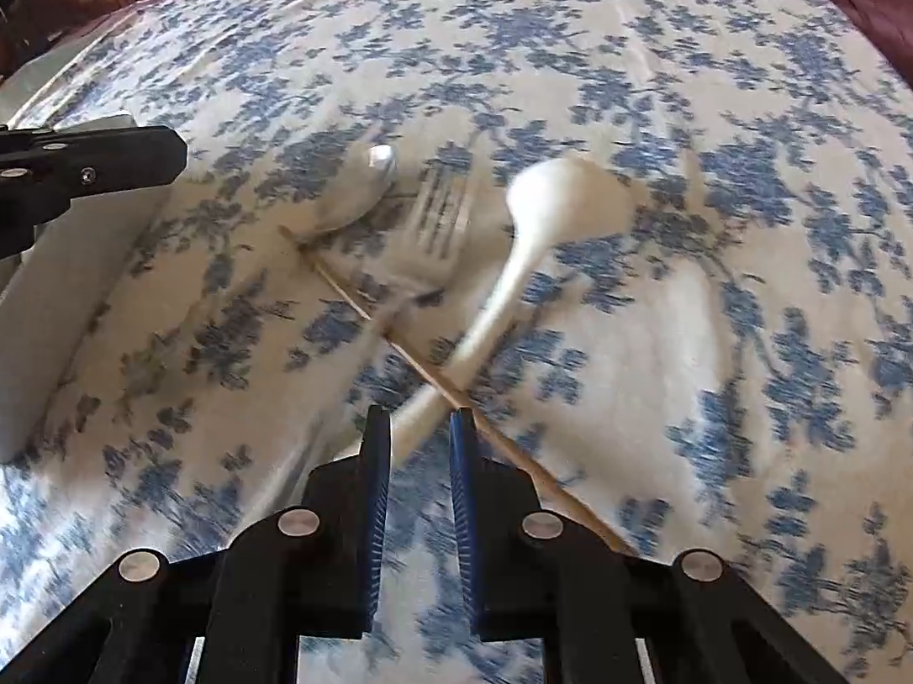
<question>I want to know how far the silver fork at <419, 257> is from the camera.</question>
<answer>21.7 centimetres</answer>
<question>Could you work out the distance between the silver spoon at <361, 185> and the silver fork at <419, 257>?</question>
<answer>6.1 centimetres</answer>
